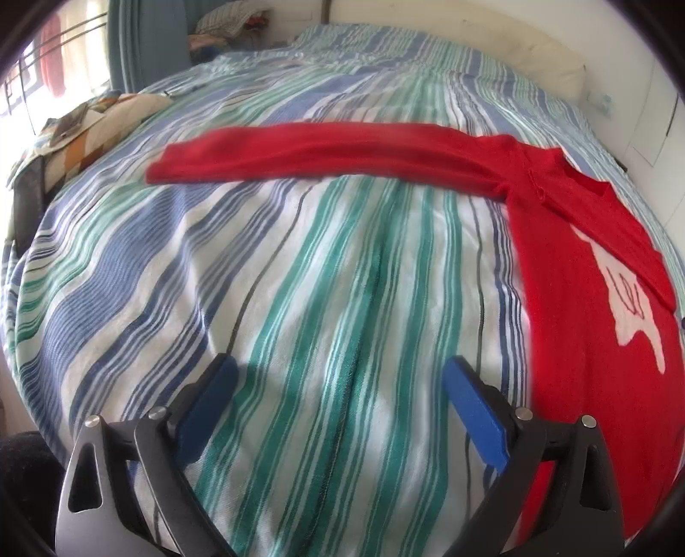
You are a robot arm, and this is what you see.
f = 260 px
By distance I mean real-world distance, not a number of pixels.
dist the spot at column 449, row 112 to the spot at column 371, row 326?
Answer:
387 mm.
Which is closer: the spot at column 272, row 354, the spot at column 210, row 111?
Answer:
The spot at column 272, row 354.
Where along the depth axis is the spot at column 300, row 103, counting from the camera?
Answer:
295 mm.
